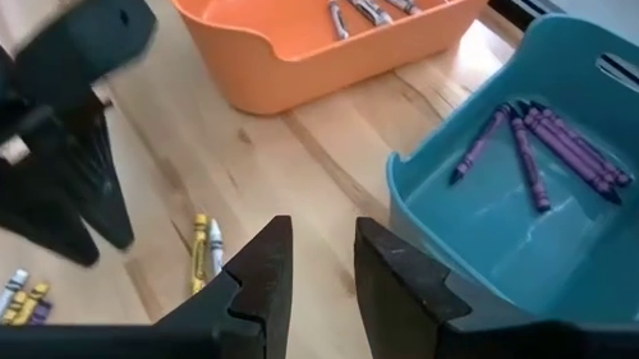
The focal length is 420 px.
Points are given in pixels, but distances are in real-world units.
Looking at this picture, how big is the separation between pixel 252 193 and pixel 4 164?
0.533ft

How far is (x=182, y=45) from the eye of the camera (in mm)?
384

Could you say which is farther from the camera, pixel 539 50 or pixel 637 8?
pixel 637 8

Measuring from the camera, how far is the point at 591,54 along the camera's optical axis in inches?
12.02

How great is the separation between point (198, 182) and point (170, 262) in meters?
0.07

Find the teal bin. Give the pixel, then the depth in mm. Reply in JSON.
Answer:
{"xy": [601, 261], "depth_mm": 278}

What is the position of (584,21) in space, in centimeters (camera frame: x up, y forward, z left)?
(11.0, 29.4, -18.2)

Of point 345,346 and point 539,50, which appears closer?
point 345,346

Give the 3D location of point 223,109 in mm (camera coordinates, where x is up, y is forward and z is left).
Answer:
(61, 353, 84)

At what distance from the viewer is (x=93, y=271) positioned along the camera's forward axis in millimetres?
287

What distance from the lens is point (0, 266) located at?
28.6 cm

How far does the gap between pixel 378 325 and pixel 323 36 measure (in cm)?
34.1

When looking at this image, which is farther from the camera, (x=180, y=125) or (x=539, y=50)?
(x=180, y=125)

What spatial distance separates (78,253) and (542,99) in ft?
1.17

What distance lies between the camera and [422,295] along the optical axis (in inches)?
2.69

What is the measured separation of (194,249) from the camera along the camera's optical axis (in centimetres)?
29.4

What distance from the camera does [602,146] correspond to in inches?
13.14

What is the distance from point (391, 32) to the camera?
0.31m
